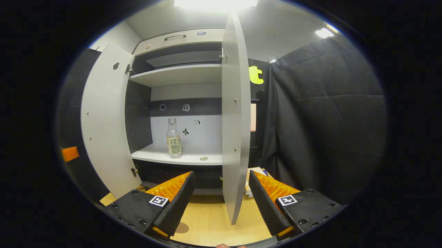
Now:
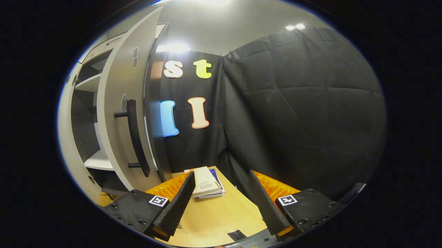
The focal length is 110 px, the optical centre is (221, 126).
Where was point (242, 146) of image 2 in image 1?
[292, 150]
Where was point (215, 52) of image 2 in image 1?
[263, 58]
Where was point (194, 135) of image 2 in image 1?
hidden
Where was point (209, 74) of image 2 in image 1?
[261, 80]
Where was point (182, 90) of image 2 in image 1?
hidden
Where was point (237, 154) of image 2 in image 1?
[286, 158]
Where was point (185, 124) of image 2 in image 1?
hidden
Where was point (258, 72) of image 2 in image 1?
[308, 80]
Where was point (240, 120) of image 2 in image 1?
[293, 125]
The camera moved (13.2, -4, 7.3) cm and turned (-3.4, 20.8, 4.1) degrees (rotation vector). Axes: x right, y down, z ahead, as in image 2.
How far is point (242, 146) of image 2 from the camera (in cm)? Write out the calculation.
Same point in image 1: (292, 150)
Lens distortion: too large to triangulate
Depth by eye ≈ 89.7 cm
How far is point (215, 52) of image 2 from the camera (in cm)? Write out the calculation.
Same point in image 1: (263, 58)
Lens distortion: too large to triangulate
Depth by eye ≈ 108.5 cm
